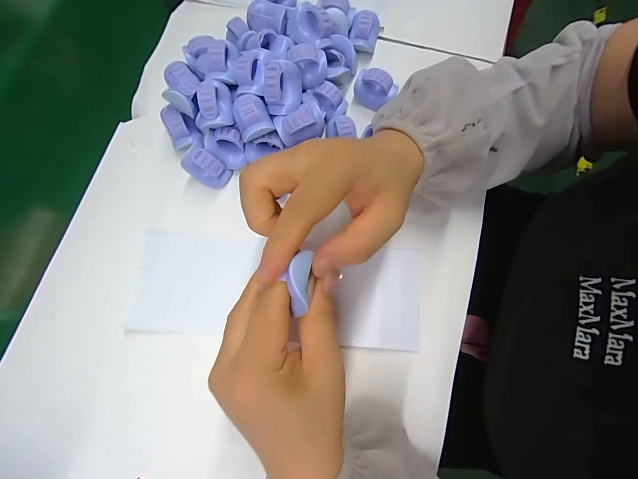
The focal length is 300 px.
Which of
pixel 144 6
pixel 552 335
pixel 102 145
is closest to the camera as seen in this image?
pixel 552 335

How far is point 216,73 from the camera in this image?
0.26 meters

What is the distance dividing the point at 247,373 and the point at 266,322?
0.03m

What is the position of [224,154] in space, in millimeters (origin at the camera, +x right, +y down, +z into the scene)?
(-88, -78, 277)

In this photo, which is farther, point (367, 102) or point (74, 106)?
point (74, 106)

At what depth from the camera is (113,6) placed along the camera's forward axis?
2.989 ft

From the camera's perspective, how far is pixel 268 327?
0.16 m

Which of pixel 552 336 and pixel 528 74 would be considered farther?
pixel 552 336

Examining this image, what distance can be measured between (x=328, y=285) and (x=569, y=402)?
31.4cm

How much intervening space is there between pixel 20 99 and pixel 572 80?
148.9 centimetres

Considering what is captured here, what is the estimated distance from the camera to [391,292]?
10.48 inches

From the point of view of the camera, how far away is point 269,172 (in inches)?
6.24

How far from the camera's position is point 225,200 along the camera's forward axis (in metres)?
0.29

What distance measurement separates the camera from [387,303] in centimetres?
26.3

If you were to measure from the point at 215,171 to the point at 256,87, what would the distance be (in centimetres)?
8.3

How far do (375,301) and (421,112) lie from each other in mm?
154

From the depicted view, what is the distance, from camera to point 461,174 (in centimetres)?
21.3

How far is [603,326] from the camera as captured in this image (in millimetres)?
173

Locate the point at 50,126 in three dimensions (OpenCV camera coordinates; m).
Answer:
(-1.001, -0.419, 1.116)

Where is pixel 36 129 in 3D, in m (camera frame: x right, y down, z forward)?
(-1.037, -0.404, 1.102)

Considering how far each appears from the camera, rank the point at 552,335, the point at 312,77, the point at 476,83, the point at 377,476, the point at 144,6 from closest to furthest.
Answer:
the point at 377,476 → the point at 476,83 → the point at 312,77 → the point at 552,335 → the point at 144,6

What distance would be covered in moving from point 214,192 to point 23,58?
118.0 cm

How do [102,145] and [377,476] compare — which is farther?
[102,145]
